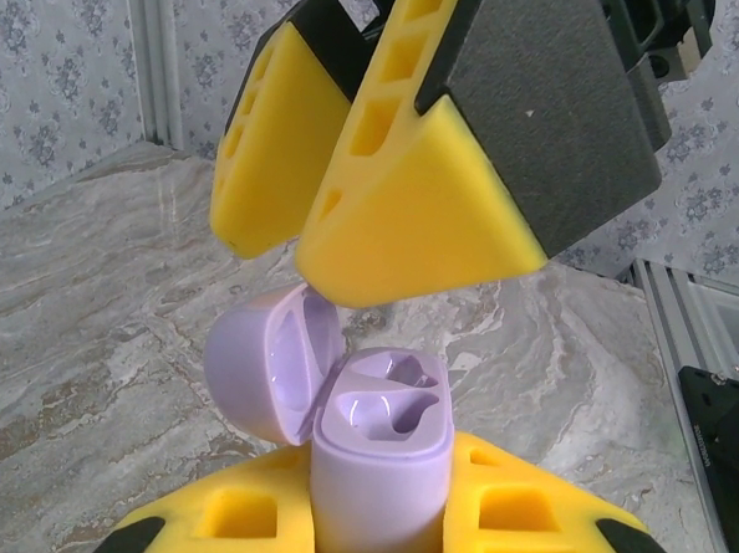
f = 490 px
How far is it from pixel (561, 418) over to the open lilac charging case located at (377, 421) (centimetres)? 39.6 cm.
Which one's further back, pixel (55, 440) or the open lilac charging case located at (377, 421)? Pixel (55, 440).
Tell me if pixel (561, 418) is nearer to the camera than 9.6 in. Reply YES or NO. NO.
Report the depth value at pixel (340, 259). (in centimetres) 7.2 cm.
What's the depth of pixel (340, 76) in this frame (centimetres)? 12.7 cm.
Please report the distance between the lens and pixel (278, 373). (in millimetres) 65 mm.
